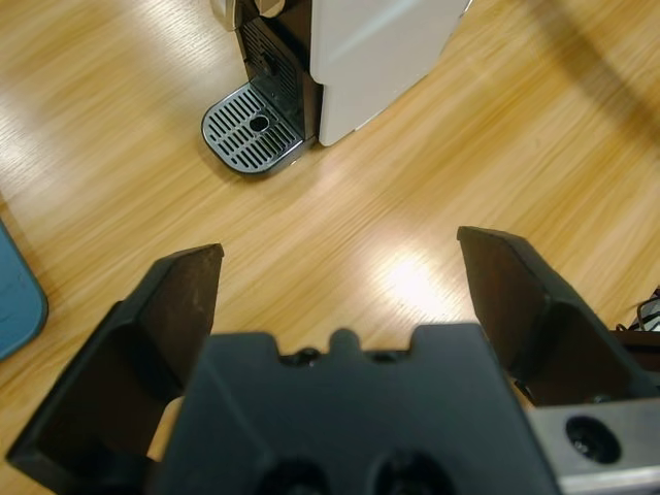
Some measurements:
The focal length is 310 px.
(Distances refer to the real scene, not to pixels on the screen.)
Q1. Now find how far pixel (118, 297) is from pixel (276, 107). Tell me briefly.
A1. ~23.5 centimetres

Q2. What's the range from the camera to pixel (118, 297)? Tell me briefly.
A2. Approximately 28.3 centimetres.

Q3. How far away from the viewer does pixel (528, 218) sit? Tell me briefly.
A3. Somewhere near 35.3 centimetres.

